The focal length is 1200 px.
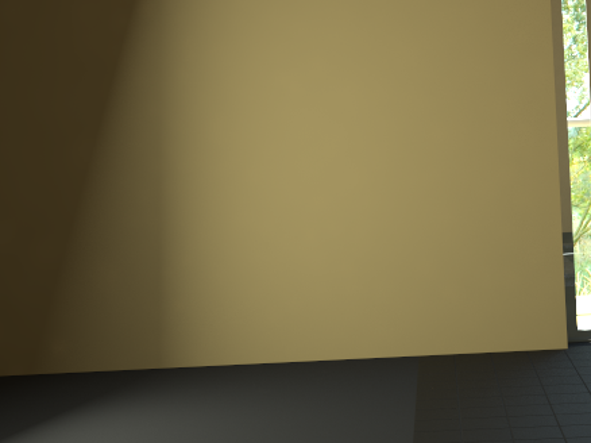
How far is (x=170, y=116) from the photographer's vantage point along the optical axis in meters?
5.21

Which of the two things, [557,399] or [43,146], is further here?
[43,146]

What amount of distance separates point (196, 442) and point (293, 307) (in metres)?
1.39

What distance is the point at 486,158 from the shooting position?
5069 millimetres

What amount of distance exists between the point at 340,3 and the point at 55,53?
126cm

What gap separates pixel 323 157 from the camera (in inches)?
203

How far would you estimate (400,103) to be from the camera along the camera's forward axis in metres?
5.10

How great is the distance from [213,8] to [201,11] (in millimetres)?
55

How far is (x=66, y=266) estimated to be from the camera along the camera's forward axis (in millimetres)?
5315

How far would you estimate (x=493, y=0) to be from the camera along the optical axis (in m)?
5.02

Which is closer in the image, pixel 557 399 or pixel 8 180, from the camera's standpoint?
pixel 557 399

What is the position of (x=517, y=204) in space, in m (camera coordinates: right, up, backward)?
(0.94, 0.07, -5.07)

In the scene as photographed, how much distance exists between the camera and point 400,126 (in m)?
5.11

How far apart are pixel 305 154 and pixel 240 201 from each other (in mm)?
349

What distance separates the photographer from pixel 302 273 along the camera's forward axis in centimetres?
520

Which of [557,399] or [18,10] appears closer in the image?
[557,399]

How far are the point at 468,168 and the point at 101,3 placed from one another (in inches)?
68.3

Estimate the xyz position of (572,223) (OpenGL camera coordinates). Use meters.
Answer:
(1.22, -0.01, -5.22)

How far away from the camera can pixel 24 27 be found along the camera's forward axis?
5261mm

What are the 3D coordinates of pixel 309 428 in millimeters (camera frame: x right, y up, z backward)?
(48, -691, -3979)

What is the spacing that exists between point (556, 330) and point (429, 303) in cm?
55
